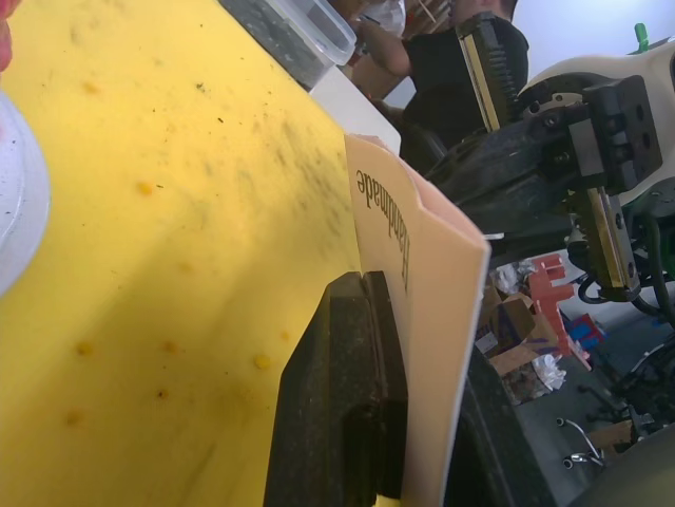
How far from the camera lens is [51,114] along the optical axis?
14.8 centimetres

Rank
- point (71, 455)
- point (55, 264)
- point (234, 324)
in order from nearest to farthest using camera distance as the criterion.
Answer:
1. point (71, 455)
2. point (55, 264)
3. point (234, 324)

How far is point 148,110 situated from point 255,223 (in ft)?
0.23

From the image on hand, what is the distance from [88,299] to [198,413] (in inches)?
1.84

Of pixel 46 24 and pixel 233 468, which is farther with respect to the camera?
pixel 46 24

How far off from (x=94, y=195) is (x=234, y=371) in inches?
3.05

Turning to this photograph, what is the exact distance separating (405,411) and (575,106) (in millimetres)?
128

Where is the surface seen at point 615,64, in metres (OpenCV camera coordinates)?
(0.100, -0.067, 0.145)

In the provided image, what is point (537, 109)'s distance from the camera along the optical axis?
0.16 m

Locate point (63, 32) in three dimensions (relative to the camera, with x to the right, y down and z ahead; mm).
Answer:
(-118, -96, 178)

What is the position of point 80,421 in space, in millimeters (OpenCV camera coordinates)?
(-63, 41, 102)

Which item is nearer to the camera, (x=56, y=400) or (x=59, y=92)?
(x=56, y=400)

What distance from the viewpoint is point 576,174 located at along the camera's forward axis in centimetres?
14.0

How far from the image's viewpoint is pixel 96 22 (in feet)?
0.65

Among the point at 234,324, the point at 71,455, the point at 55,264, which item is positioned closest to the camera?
the point at 71,455

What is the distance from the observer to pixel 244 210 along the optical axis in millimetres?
198

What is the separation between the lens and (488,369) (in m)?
0.07

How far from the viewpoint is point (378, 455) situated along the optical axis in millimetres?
61

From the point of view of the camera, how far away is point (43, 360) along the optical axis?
0.339 ft

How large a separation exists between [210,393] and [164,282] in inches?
1.61

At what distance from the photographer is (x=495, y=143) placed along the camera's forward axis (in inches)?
5.22

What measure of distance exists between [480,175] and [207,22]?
25.7 cm
